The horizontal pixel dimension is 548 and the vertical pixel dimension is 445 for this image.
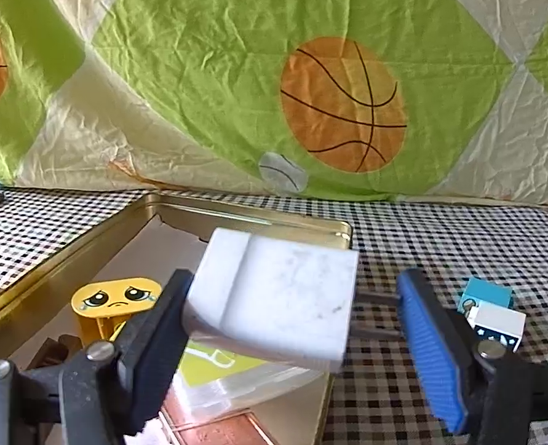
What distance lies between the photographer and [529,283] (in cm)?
30.6

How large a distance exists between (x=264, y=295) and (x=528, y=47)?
1.632ft

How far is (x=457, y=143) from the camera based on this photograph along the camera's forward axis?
1.415 ft

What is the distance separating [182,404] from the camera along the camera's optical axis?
153 mm

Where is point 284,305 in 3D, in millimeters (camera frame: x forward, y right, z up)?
(104, 3, -23)

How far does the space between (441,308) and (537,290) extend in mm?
294

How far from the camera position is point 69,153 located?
440 mm

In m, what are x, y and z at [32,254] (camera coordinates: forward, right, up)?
(0.321, -0.242, -0.038)

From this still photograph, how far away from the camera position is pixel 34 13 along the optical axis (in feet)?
1.169

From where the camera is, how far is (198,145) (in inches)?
17.69

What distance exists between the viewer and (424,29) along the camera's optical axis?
1.216 feet

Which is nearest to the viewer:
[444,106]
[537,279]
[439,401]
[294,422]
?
[439,401]

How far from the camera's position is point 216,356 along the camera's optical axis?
6.57 inches

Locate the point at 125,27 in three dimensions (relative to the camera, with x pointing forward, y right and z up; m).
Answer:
(0.367, -0.176, 0.219)

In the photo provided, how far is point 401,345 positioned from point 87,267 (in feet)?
0.784

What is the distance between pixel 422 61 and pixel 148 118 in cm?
33.8

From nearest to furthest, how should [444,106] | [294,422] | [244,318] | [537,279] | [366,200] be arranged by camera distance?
[244,318]
[294,422]
[537,279]
[444,106]
[366,200]

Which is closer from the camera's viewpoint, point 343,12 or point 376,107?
point 343,12

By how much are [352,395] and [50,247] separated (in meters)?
0.313

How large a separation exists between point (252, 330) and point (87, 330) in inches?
6.19

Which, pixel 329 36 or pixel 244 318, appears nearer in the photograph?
pixel 244 318

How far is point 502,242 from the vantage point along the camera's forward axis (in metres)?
0.388

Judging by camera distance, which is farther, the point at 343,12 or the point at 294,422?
the point at 343,12
